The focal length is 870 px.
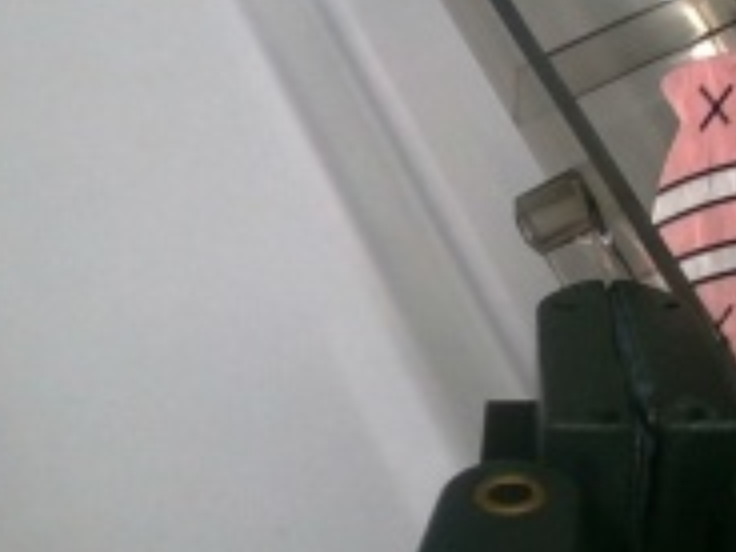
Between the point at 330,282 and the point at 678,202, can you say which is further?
the point at 330,282

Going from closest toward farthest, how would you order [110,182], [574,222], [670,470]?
[670,470] < [574,222] < [110,182]

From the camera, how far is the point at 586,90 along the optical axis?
0.619ft

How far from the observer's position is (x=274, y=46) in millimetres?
200

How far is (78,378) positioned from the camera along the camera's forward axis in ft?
0.578

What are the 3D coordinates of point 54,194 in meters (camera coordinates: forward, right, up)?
(0.191, -0.062, 0.016)

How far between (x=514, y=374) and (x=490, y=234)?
0.099ft

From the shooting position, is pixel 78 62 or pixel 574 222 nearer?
pixel 574 222

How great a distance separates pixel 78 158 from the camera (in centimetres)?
19.3

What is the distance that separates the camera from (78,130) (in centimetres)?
19.6

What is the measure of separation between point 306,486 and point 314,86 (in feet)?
0.281

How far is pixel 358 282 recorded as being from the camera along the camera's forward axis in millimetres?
178

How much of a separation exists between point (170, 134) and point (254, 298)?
0.042 meters

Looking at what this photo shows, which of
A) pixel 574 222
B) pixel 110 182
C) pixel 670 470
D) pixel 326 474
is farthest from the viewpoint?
pixel 110 182

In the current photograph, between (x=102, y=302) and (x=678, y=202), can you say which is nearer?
(x=678, y=202)

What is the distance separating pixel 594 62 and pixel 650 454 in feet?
0.446

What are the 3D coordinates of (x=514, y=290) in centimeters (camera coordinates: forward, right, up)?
(17.4, 3.0, -0.3)

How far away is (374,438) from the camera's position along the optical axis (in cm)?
16.6

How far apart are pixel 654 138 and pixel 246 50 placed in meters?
0.091

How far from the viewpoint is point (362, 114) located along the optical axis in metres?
0.192

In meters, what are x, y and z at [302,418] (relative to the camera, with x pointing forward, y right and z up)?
(0.169, -0.012, -0.027)

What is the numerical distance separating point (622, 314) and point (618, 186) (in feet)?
0.062

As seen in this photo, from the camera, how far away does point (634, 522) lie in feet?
0.247
